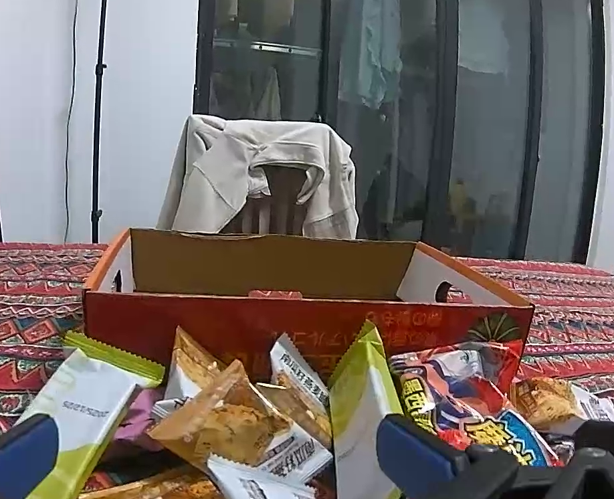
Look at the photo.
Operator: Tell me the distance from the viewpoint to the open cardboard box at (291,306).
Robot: 31.0 cm from the camera.
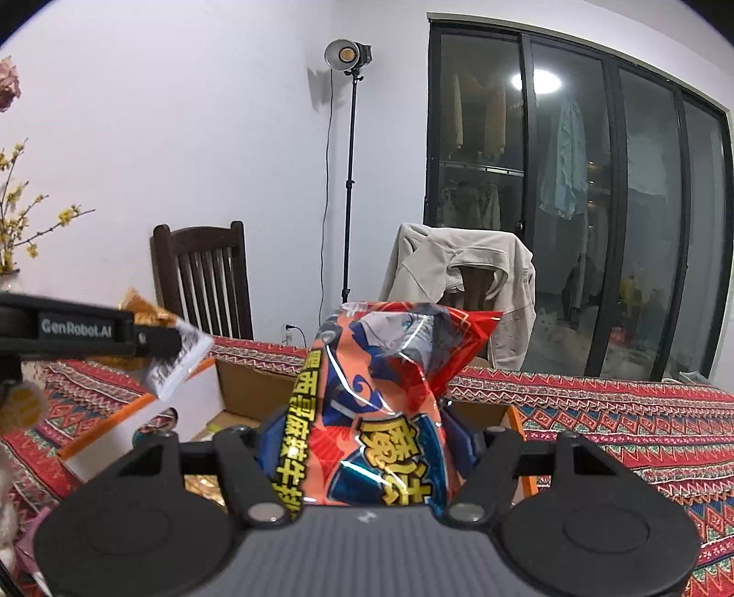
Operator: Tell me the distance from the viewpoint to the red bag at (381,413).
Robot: 12.2 cm from the camera.
